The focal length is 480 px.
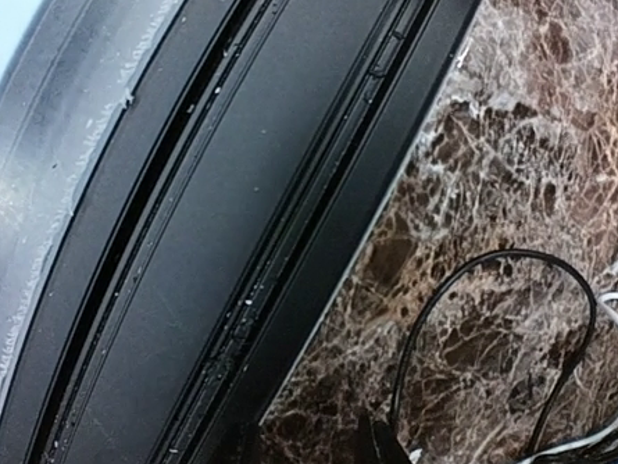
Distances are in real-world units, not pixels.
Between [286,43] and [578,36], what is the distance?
0.251 ft

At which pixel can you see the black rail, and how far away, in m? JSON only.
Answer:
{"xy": [293, 145], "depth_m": 0.099}

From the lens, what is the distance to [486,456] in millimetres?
118

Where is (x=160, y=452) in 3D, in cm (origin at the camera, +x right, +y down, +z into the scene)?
(-3.7, 5.5, 10.6)

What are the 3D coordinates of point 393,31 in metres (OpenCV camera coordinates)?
(0.019, -0.044, 0.098)

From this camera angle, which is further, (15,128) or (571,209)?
(571,209)

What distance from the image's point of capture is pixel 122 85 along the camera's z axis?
91mm

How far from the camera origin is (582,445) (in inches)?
4.67

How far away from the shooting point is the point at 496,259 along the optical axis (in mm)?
109

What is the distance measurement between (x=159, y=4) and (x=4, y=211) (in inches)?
2.25

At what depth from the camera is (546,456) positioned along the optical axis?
0.11 m

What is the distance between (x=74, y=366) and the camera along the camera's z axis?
101mm

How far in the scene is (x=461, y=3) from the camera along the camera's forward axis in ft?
0.32

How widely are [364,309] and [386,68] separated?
0.05 m

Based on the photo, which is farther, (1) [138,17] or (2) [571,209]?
(2) [571,209]

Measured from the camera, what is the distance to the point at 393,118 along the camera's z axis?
0.10m

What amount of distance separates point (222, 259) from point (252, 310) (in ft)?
0.04
